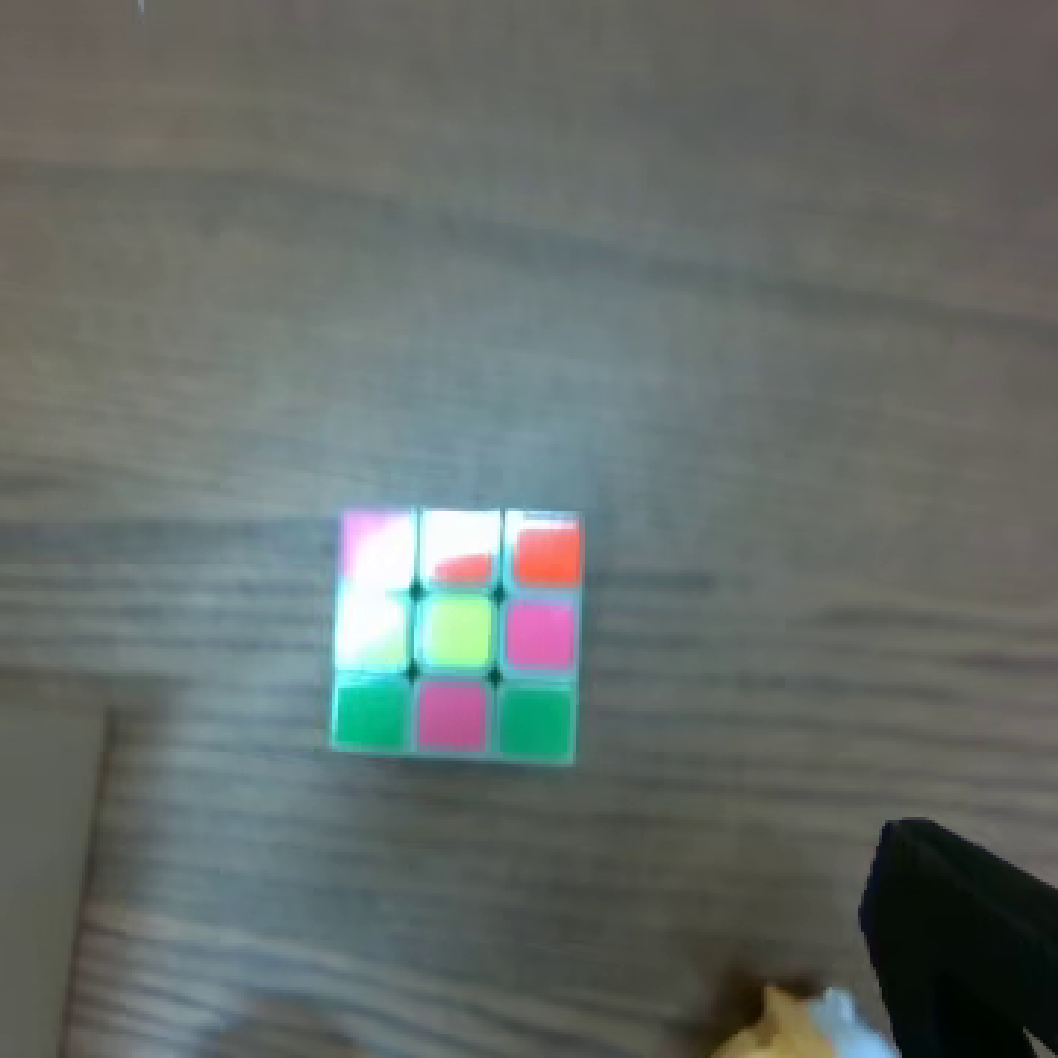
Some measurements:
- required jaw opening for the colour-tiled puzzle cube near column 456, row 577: 2 inches.
